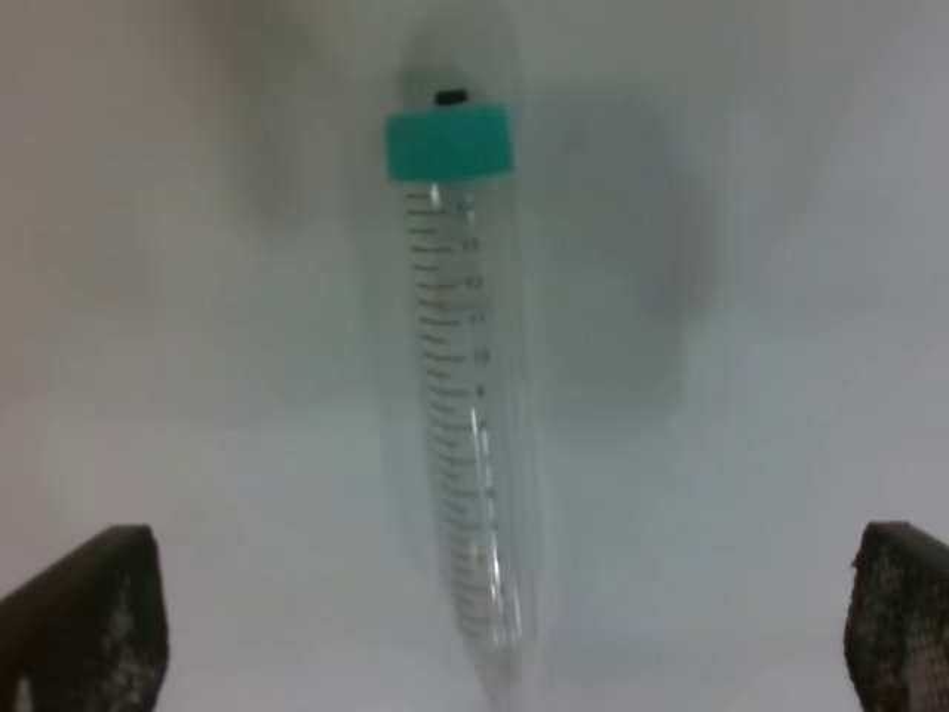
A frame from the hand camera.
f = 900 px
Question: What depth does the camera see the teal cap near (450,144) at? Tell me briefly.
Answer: 0.148 metres.

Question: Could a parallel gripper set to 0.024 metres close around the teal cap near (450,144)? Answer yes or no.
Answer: Yes.

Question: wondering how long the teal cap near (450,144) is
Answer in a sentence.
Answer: My estimate is 0.021 metres.

